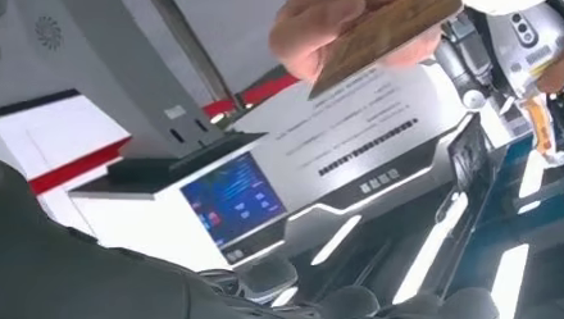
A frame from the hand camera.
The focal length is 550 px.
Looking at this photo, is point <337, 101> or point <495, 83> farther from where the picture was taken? Point <337, 101>.
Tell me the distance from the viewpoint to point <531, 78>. 2.07 m.
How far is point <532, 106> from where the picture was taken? 2.16 m.
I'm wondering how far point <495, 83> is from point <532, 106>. 0.18 m.
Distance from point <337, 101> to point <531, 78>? 7.17 m.
